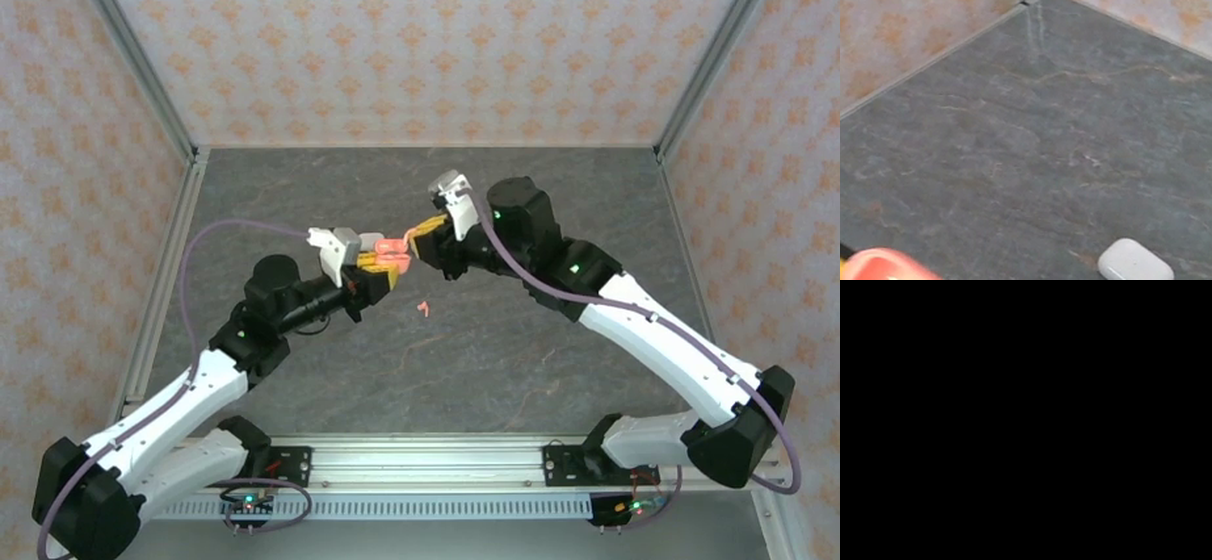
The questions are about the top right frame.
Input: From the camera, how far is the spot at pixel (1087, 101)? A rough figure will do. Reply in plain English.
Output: The distance from the camera to the spot at pixel (1087, 101) is 25 in.
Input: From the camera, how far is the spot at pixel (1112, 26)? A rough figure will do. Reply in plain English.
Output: The distance from the camera to the spot at pixel (1112, 26) is 29 in.
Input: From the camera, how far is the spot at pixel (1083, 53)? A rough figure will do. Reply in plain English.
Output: The distance from the camera to the spot at pixel (1083, 53) is 28 in.
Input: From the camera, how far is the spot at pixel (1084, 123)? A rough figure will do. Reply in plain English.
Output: The distance from the camera to the spot at pixel (1084, 123) is 24 in.
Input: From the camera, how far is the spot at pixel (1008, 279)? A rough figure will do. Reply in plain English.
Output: The distance from the camera to the spot at pixel (1008, 279) is 18 in.
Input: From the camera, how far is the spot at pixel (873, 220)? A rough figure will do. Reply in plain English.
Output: The distance from the camera to the spot at pixel (873, 220) is 21 in.
